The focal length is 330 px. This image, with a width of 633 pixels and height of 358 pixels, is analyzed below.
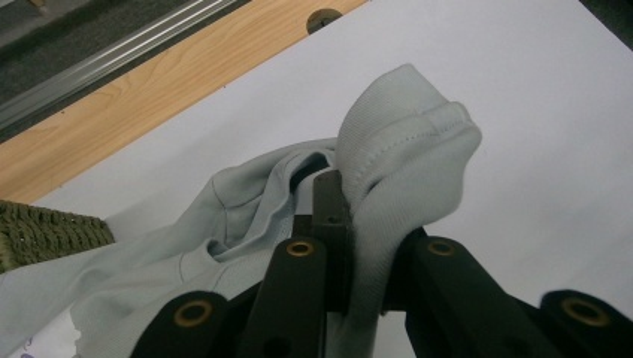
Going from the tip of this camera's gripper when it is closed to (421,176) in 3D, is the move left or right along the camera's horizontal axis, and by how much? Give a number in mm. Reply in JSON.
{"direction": "right", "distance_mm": 18}

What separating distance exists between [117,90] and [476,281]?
17.25 inches

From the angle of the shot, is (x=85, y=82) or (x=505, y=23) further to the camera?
(x=85, y=82)

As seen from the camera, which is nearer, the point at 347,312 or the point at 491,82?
the point at 347,312

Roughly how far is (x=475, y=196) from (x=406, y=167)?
0.893ft

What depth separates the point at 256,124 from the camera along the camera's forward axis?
0.347 metres

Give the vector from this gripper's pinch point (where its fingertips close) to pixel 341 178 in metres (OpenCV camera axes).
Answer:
(-0.001, -0.008, -0.004)

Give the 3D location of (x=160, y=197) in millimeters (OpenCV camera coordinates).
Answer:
(-161, 19, 332)

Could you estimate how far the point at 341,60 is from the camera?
0.361 meters

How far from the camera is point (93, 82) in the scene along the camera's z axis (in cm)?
105.1

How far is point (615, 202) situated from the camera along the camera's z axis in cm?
31.6

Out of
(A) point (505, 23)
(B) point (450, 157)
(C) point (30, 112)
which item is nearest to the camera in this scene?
(B) point (450, 157)

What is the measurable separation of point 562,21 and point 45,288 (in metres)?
0.545

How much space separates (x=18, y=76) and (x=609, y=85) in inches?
58.67

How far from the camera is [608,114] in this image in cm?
33.8

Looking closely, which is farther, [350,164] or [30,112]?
[30,112]

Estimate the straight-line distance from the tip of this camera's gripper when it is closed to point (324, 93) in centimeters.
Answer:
26.0

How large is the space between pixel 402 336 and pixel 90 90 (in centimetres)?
118.0

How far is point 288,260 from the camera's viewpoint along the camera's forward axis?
0.070 m

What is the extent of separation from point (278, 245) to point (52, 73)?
1.345 meters

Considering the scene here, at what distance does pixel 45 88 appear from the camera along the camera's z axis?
104.1cm

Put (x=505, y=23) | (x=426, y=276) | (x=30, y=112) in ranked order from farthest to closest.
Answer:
(x=30, y=112) > (x=505, y=23) > (x=426, y=276)

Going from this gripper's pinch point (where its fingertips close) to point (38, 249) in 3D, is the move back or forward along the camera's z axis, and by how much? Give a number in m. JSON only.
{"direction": "forward", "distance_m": 0.117}

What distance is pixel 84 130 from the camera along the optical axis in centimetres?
37.3

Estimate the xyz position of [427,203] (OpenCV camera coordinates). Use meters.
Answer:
(0.028, 0.006, 0.083)

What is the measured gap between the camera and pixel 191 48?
394 millimetres

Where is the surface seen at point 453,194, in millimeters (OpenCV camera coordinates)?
(36, 4, 85)
